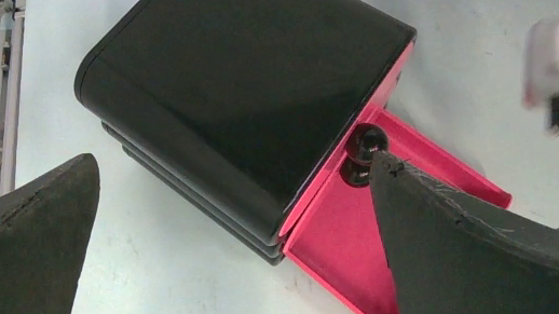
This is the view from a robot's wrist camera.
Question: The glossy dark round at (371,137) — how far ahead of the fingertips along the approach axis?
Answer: 11.2 cm

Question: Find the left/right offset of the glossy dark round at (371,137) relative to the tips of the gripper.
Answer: Right: 9.6 cm

